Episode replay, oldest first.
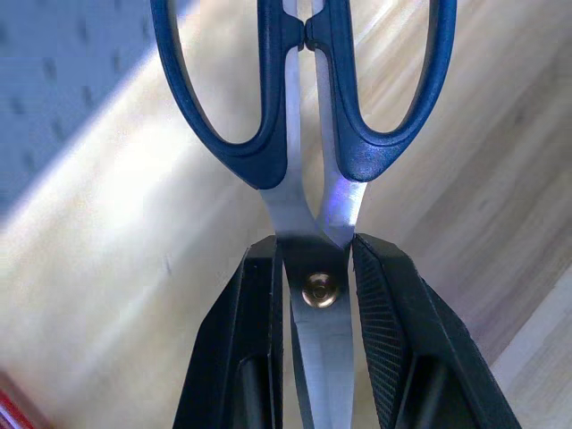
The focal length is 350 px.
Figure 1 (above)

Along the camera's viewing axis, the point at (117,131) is 8 inches out.
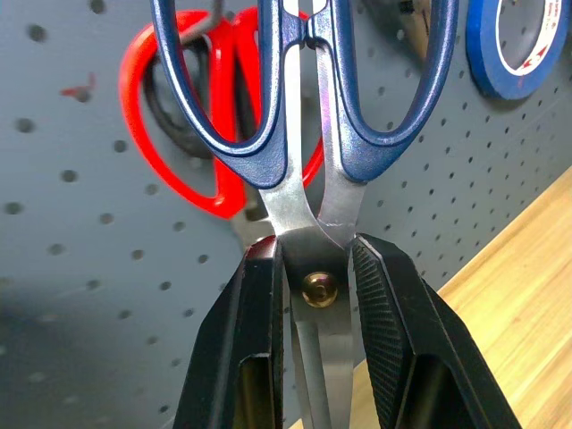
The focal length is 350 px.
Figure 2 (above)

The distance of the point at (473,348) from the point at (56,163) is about 6 inches.
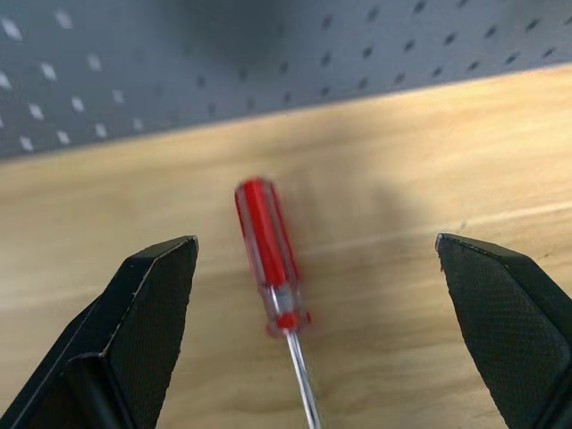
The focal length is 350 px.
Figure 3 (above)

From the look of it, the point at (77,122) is 9 inches from the camera.
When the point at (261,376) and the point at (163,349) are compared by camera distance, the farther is the point at (261,376).
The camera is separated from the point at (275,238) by 7 inches.
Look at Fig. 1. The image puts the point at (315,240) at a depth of 4 inches.
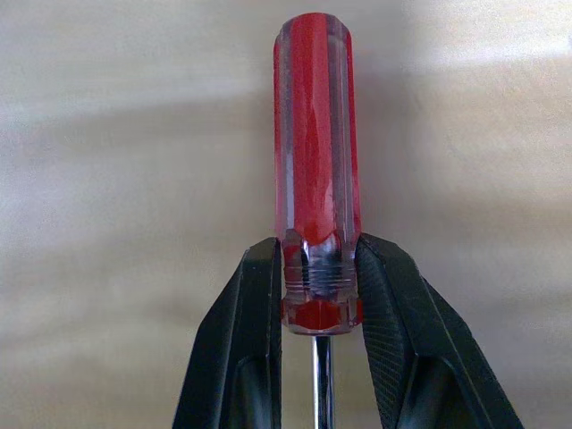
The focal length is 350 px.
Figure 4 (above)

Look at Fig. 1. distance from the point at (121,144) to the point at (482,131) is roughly 8 inches
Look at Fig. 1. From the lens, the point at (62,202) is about 8 inches away.
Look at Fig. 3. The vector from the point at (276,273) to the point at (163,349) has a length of 4 inches.
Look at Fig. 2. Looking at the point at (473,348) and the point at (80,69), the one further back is the point at (80,69).
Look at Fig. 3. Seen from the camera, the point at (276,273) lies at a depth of 7 inches.
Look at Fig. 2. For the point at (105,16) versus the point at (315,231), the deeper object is the point at (105,16).
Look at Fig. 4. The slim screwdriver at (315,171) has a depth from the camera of 4 inches.
